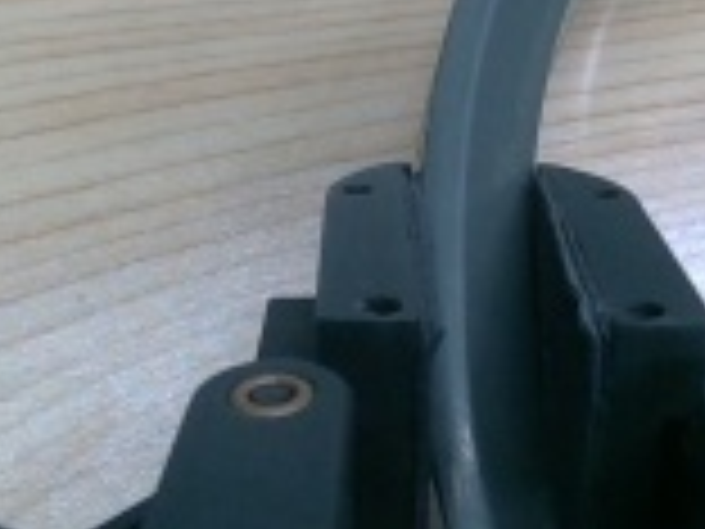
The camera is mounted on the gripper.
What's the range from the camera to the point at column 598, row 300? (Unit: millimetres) roughly 81 mm
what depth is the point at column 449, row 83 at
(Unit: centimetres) roughly 10.6 cm
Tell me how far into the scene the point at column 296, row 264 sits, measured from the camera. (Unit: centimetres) roughly 14.2 cm
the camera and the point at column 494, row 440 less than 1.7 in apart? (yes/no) no
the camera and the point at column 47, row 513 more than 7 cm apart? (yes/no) yes
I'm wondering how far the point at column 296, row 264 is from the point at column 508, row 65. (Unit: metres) roughly 0.048 m
